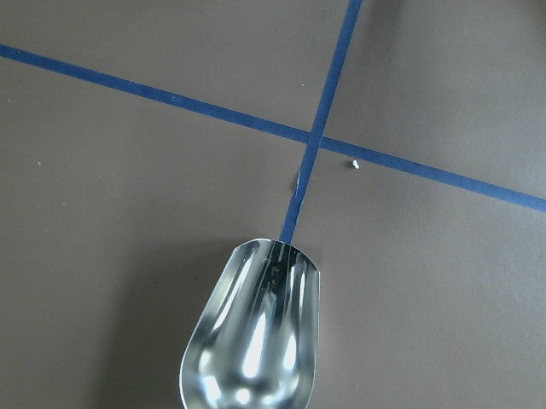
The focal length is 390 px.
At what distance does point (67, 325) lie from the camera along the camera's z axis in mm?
322

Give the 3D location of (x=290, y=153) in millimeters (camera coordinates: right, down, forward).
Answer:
(14, -41, 325)

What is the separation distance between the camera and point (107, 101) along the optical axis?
1.074ft

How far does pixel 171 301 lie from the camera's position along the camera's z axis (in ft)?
1.056

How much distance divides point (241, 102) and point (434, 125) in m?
0.160

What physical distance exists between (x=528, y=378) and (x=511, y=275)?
0.085 meters

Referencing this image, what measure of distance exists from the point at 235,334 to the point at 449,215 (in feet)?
0.642

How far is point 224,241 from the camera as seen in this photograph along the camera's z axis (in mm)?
323

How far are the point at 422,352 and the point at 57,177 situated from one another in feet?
1.087

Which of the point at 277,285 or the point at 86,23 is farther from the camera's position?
the point at 86,23

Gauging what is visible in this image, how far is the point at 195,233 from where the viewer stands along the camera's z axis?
32.4 centimetres

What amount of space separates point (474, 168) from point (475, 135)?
27mm

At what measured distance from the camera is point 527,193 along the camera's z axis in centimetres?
32.3

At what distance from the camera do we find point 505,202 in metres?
0.323

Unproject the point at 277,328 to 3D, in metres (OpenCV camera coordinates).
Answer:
(0.003, 0.095, 0.300)

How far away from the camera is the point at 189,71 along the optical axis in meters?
0.328

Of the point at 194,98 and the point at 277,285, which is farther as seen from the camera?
the point at 194,98

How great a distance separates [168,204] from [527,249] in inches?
11.66

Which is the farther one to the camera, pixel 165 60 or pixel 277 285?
pixel 165 60

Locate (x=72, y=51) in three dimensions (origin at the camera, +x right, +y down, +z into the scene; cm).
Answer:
(-16.9, -12.7, 32.9)

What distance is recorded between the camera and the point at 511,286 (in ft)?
1.052
